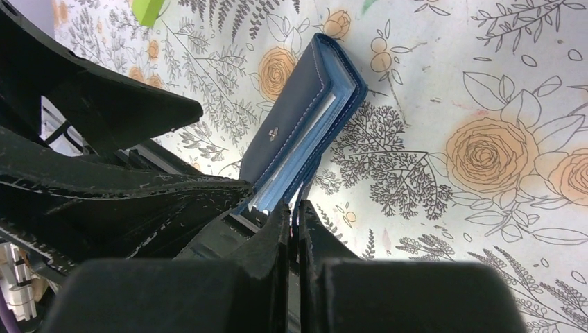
From the point of view of a person staring straight into this camera, is the lime green block near x=143, y=15 toward their right or left?
Answer:
right
Sweeping your eyes across from the left edge, would the lime green block near x=143, y=15 be seen before or after the midpoint?
Answer:
before
